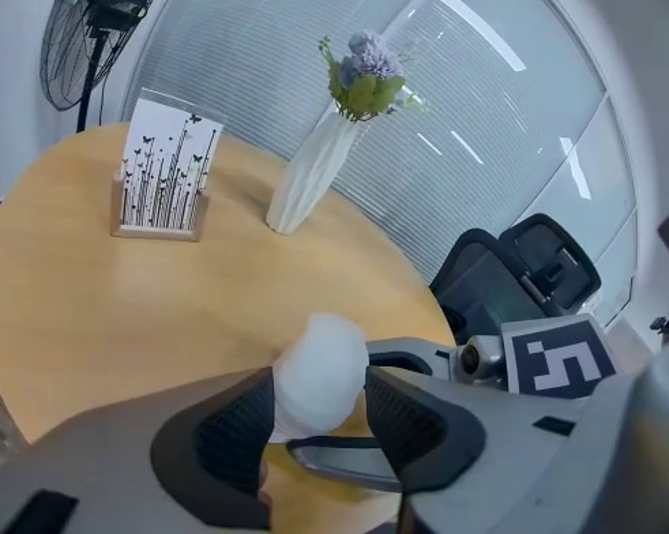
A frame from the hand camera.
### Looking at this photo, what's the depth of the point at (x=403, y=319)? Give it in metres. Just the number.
0.398

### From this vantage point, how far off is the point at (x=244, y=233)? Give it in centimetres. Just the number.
28.7

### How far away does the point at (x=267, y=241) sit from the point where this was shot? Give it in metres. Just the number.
0.308

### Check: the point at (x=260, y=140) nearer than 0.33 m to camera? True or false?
False

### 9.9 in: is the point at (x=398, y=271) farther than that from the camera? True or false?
True

